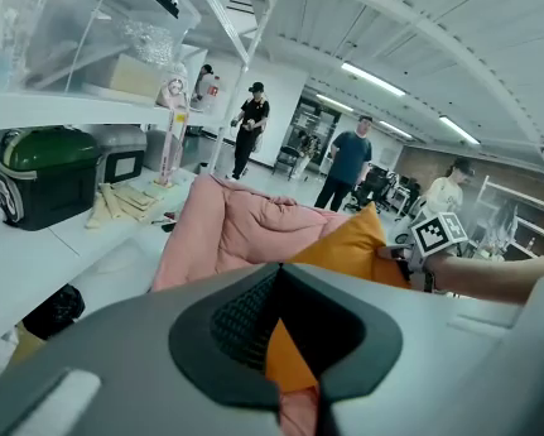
The image puts the cushion at pixel (357, 247) at a depth of 0.44 m.
Along the camera's viewing axis, pixel (191, 130) is 3.90 m out.
From where the picture was taken, pixel (184, 272) is about 0.50 m away.
Measured from the camera, pixel (184, 195) is 0.95 m away.
